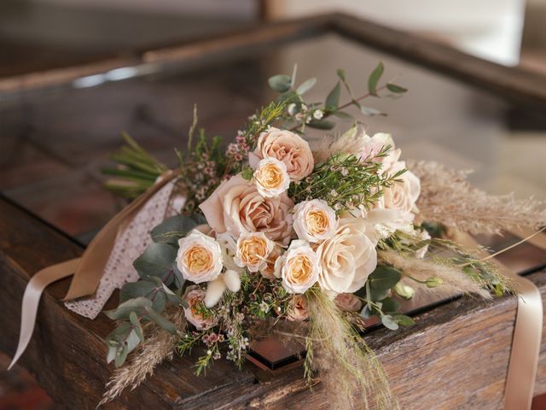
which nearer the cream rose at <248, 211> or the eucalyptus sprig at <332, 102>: cream rose
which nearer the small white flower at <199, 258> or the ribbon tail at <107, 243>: small white flower
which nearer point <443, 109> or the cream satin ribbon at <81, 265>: cream satin ribbon at <81, 265>
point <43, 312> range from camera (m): 1.49
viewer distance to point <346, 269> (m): 1.32
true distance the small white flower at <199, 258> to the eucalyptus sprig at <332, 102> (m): 0.34
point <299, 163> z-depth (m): 1.35
